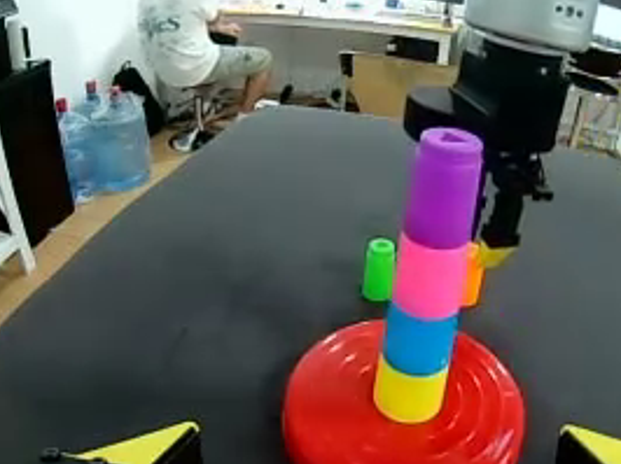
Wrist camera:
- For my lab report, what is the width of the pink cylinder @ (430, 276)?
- approximately 3.8 centimetres
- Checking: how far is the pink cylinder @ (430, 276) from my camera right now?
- approximately 25.5 centimetres
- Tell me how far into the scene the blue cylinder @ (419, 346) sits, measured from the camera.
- approximately 27.8 centimetres
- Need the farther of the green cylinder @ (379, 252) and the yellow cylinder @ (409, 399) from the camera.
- the green cylinder
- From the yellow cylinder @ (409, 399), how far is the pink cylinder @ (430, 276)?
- approximately 9.2 centimetres
